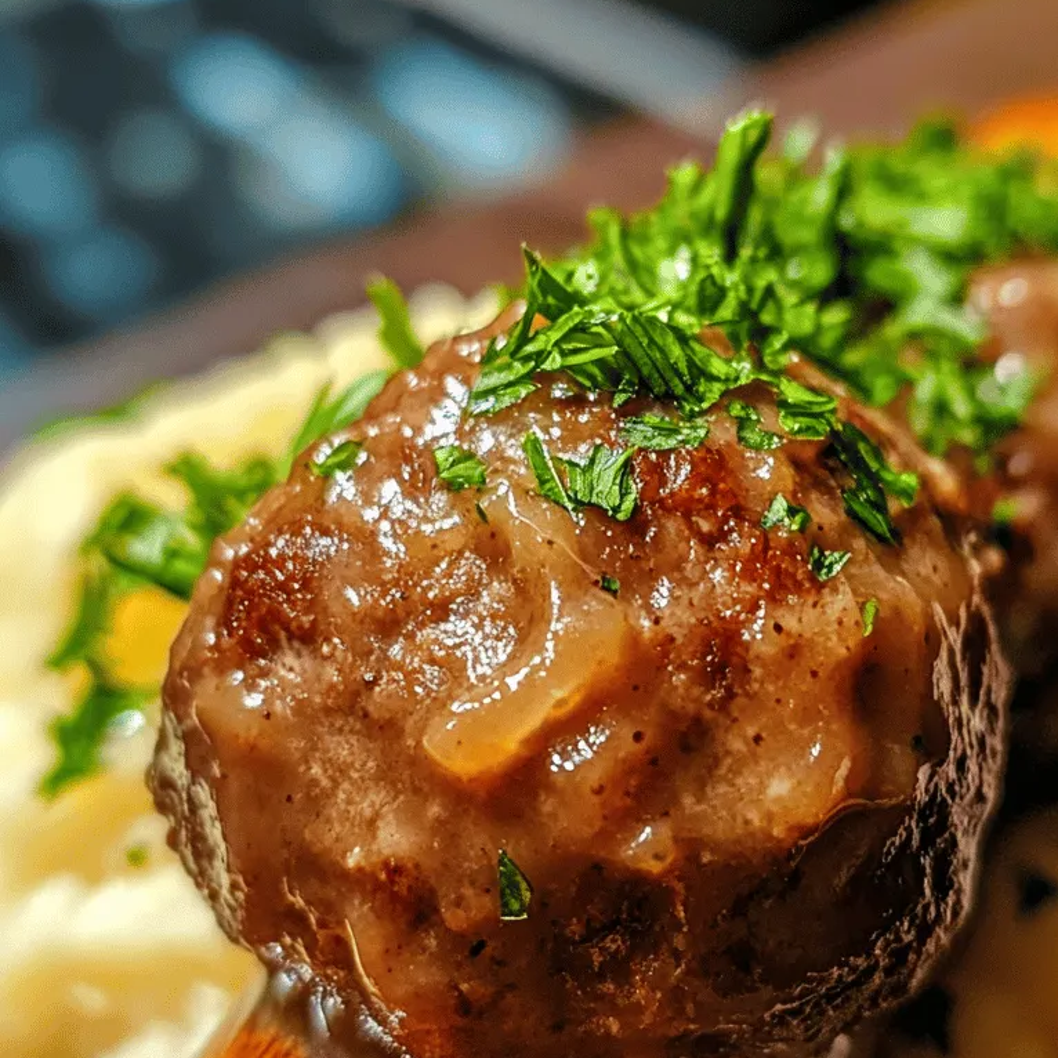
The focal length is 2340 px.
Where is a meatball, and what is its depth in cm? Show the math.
Location: (590, 739)
Edges: (165, 696), (996, 776)
Span in the image = sqrt((996 - 165)**2 + (776 - 696)**2) = 835 px
True span ~ 4.0 cm
Distance = focal length * true span / span in the image = 2340 * 4.0 / 835 = 11.2 cm
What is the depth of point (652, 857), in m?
0.109
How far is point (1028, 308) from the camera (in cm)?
14.9
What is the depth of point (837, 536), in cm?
11.4
